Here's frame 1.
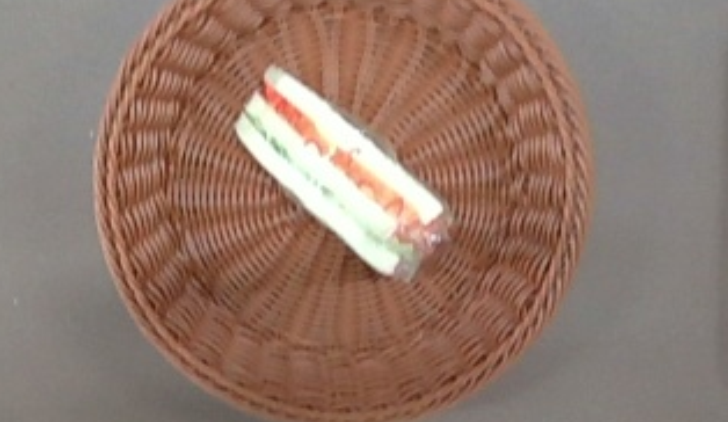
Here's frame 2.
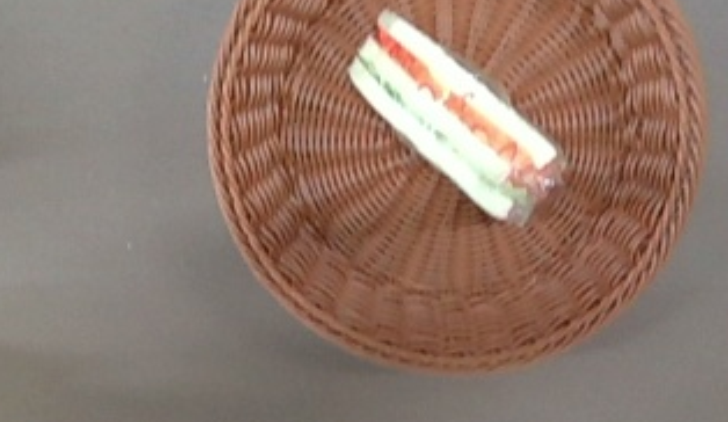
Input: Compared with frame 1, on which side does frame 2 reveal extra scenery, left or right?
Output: left
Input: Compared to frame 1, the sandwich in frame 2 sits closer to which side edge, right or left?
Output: right
